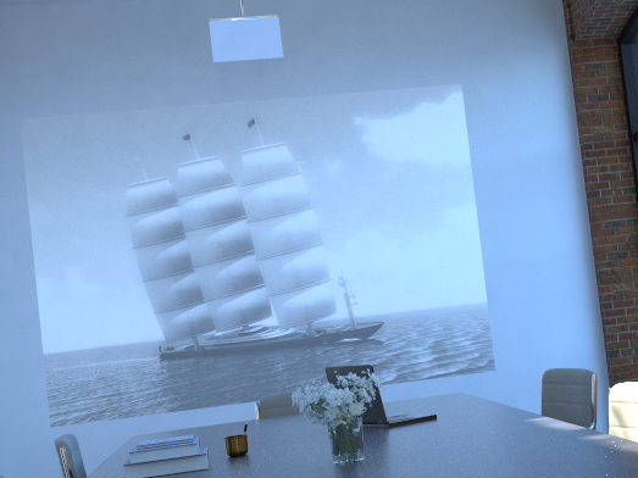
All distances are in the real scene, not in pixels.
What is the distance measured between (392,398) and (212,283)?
1674 mm

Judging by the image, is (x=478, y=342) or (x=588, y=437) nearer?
(x=588, y=437)

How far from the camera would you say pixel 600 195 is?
8714 mm

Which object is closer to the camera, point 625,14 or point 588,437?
point 588,437

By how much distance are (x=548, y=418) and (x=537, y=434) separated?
469 mm

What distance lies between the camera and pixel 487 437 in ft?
12.7

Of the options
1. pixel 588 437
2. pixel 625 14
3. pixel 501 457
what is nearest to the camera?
pixel 501 457

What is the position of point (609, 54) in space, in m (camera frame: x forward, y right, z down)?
(8.82, 2.41, -1.54)

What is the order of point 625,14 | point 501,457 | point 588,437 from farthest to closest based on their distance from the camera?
point 625,14 → point 588,437 → point 501,457

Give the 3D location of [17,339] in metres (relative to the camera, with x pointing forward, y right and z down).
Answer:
(8.44, -2.25, 0.76)

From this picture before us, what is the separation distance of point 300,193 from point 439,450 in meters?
5.15

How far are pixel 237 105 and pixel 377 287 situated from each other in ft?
5.96

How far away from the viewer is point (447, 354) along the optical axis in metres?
8.62

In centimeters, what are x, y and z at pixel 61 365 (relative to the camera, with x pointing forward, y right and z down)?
(844, -194, 96)

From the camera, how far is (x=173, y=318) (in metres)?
8.51

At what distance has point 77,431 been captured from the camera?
8403 mm

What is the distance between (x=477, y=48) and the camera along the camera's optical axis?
29.1 ft

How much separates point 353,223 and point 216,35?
1997 mm

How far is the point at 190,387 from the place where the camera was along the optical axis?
334 inches

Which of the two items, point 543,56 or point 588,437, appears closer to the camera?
point 588,437

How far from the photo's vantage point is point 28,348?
8.44 m

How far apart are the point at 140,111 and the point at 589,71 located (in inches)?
143

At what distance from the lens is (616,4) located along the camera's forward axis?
825 centimetres
